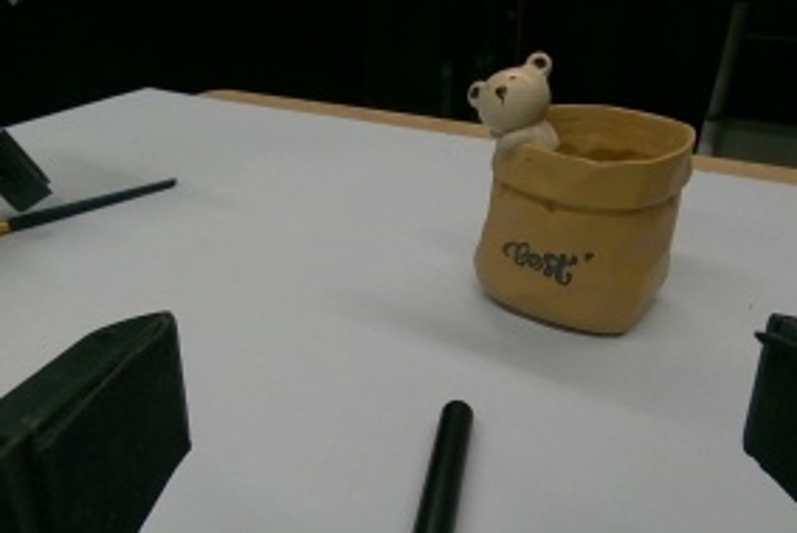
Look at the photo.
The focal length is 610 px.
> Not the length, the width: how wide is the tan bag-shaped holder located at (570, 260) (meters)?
about 0.073 m
